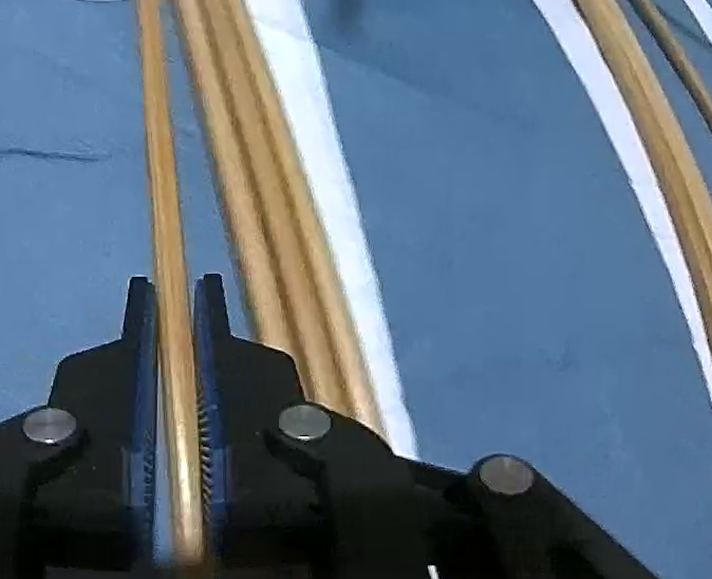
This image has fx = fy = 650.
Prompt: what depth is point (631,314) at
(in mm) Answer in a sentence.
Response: The camera sees point (631,314) at a depth of 180 mm.

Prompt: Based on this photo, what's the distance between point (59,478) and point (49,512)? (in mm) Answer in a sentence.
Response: Point (49,512) lies at a distance from point (59,478) of about 6 mm.

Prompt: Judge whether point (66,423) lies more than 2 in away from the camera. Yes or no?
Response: yes

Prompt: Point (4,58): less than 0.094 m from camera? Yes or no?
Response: no

